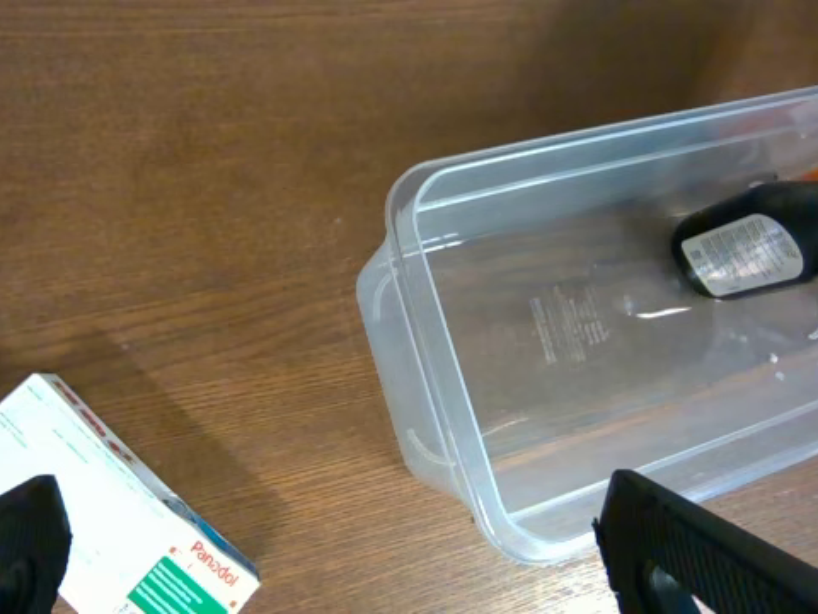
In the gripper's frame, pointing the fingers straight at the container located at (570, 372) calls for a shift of 12.2 cm right and 8.6 cm down.
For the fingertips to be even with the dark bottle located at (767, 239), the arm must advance 17.3 cm.
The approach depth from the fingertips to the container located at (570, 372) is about 17.6 cm.
